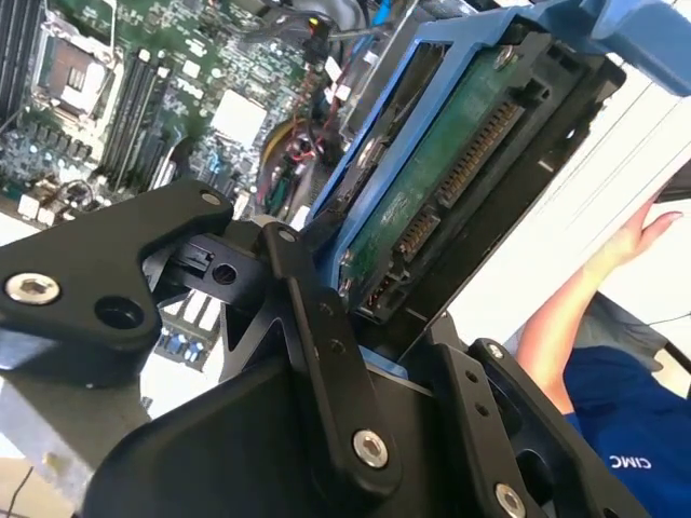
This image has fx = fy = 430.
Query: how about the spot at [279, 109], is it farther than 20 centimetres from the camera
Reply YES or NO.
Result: YES.
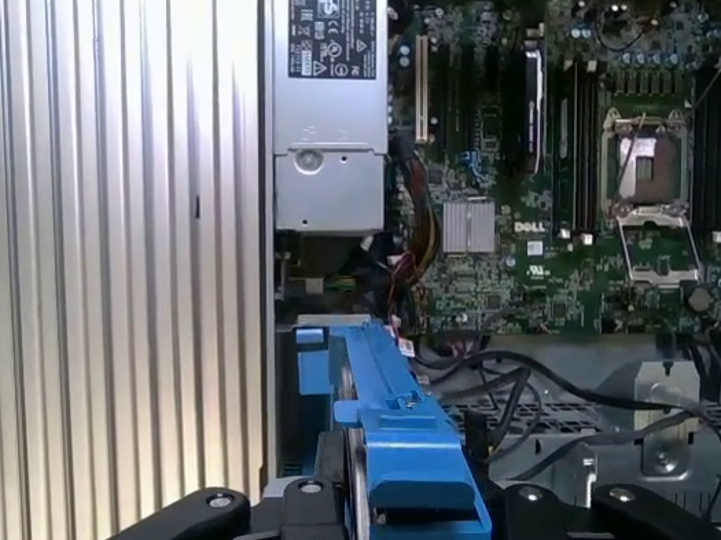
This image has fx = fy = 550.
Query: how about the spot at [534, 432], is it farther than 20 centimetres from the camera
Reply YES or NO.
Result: YES.
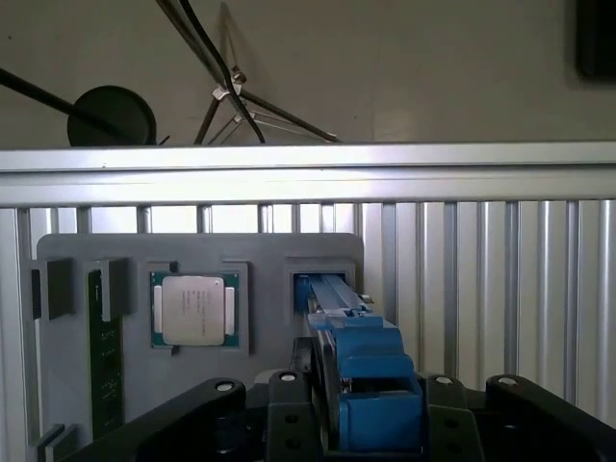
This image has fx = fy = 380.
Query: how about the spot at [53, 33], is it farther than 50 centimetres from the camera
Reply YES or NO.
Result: YES.
